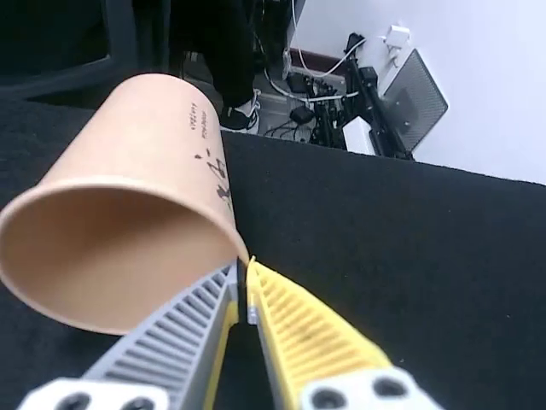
How far does the spot at [313, 190] lie from the point of view of this shot?
A: 21.4 centimeters B: 10.1 centimeters
Answer: A
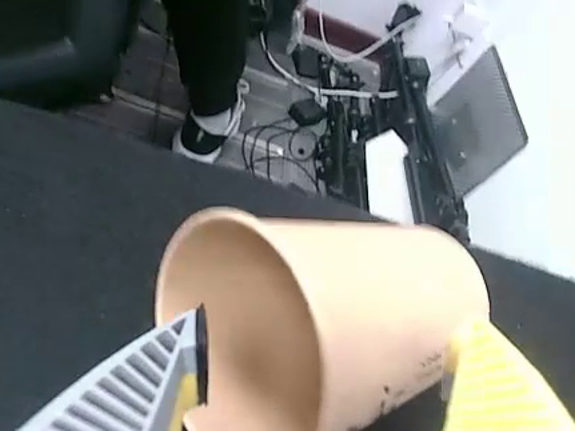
How far does the spot at [142, 239] lie from the point of view of this shot?
A: 20.7 centimeters B: 43.7 centimeters
Answer: A
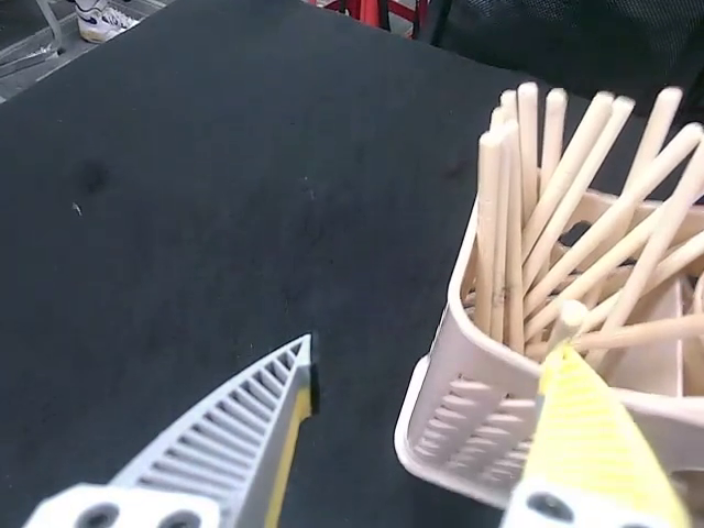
How far does the spot at [553, 451] lie from the point of view of this shot?
A: 9.2 centimeters B: 2.7 centimeters C: 5.0 centimeters
Answer: A
